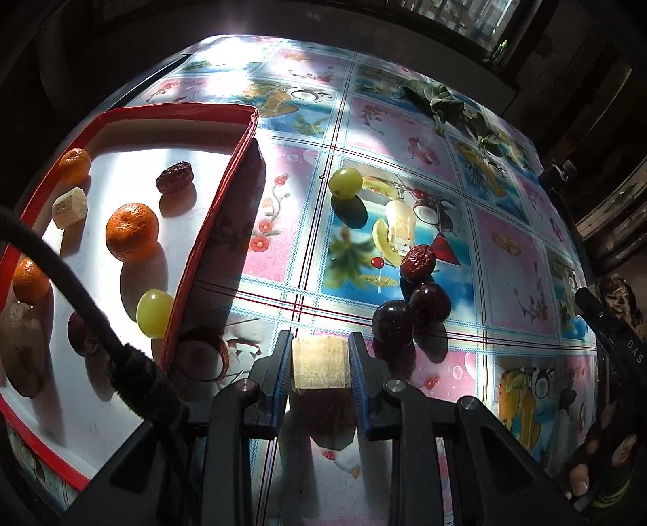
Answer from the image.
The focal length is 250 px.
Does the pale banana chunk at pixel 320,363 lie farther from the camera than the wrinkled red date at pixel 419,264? no
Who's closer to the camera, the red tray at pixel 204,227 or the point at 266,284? the red tray at pixel 204,227
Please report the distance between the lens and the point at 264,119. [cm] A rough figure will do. about 21 centimeters
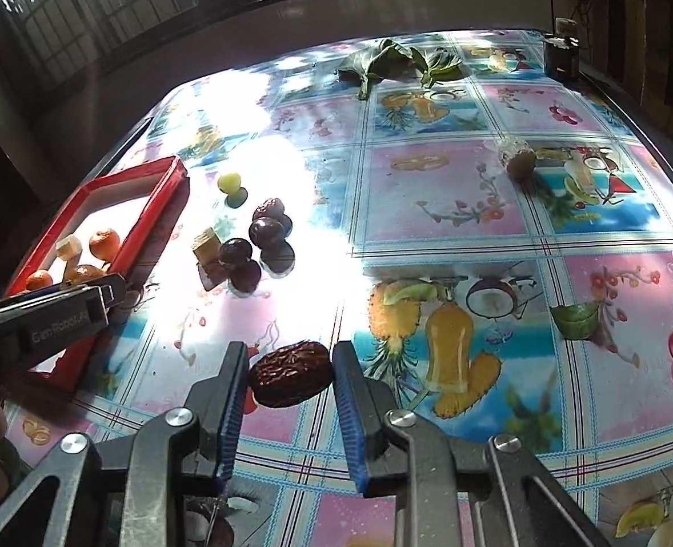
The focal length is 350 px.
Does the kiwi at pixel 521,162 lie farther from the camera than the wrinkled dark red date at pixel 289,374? yes
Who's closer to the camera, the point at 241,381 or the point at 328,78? the point at 241,381
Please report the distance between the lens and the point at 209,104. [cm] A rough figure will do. about 55 centimeters
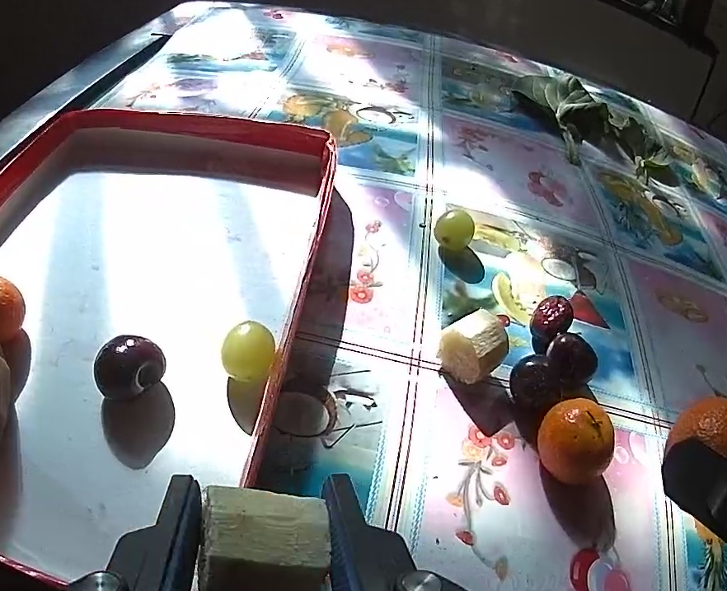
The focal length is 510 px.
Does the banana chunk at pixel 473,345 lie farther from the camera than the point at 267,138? no
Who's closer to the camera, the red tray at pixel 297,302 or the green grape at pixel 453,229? the red tray
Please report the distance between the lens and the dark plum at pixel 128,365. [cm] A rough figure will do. about 18 centimeters
